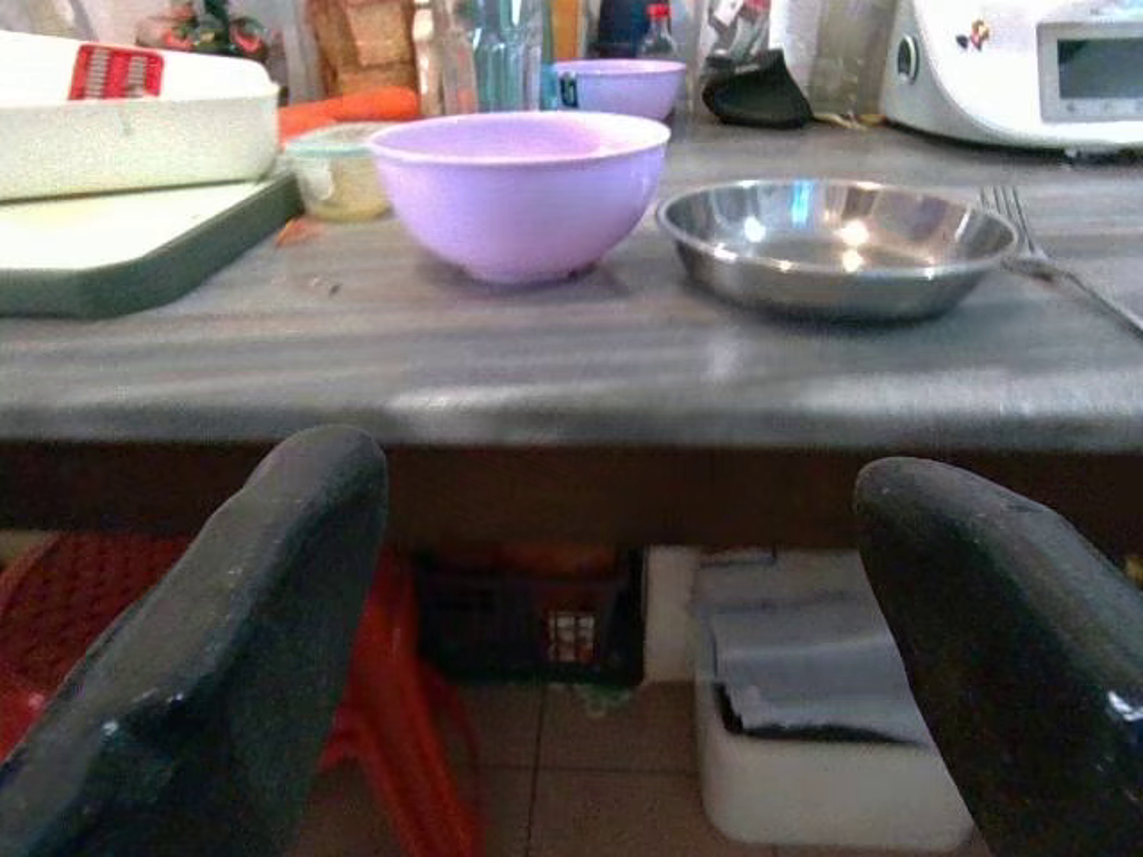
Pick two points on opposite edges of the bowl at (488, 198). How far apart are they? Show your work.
Actual span ≈ 11.7 cm
Endpoints: (390, 201), (656, 193)
Span in the image = √((656 − 390)² + (201 − 193)²) = 266 px
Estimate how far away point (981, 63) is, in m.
0.560
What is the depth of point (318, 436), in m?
0.092
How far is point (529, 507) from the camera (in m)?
0.272
